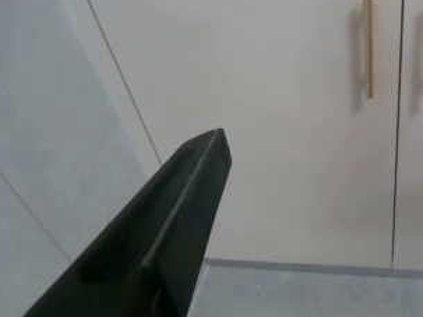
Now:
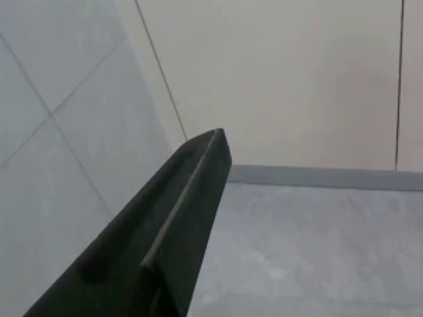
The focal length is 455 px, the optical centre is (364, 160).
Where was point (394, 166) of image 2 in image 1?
[390, 265]
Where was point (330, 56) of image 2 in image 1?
[328, 183]
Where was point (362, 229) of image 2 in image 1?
out of view
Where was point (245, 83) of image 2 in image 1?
[249, 201]
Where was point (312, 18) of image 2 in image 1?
[311, 156]
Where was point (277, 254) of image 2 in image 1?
out of view
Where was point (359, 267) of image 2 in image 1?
out of view
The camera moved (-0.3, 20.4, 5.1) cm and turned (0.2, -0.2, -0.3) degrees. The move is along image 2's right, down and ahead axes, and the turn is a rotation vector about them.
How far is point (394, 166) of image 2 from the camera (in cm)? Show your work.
Match in image 1: (390, 265)
Lens distortion: small
Without the rotation = (390, 265) rotated by (-0.2, 0.2, 0.3) degrees = (391, 267)
Shift in y = 267 - 166 = 101 px
Pixels from centre = 267 - 160 = 107 px
Depth = (focal length * move down - pixels from centre * move ahead) / shift = (455 * 20.4 - 107 * 5.1) / 101 = (9282 - 545.7) / 101 = 8736.3 / 101 = 86.5 cm
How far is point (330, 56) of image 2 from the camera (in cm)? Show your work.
Match in image 1: (328, 183)
Lens distortion: small
Without the rotation = (328, 183) rotated by (-0.2, 0.2, 0.3) degrees = (329, 184)
Shift in y = 184 - 56 = 128 px
Pixels from centre = 184 - 160 = 24 px
Depth = (focal length * move down - pixels from centre * move ahead) / shift = (455 * 20.4 - 24 * 5.1) / 128 = (9282 - 122.4) / 128 = 9159.6 / 128 = 71.6 cm
